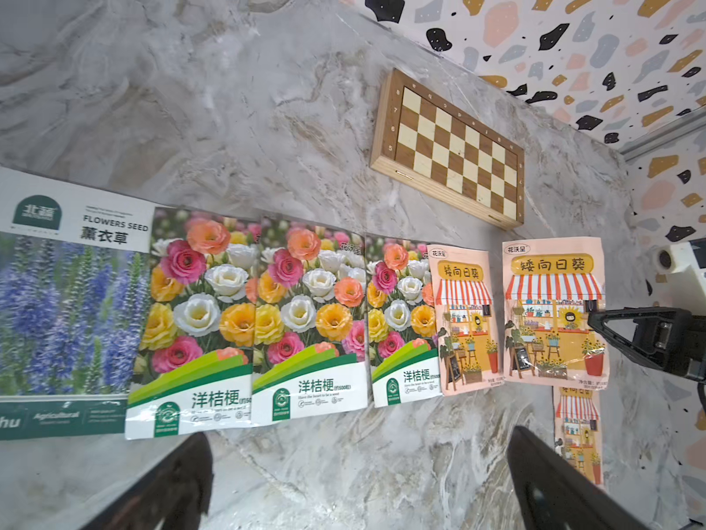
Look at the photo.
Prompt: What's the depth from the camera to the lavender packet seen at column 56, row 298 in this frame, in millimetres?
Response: 221 millimetres

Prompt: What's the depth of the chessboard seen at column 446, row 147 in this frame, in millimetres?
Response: 388 millimetres

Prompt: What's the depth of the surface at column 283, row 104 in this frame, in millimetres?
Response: 335 millimetres

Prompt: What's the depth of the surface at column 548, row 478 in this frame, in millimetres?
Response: 71 millimetres

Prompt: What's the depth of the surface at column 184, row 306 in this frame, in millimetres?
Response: 251 millimetres

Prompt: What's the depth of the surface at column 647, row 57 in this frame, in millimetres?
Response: 493 millimetres

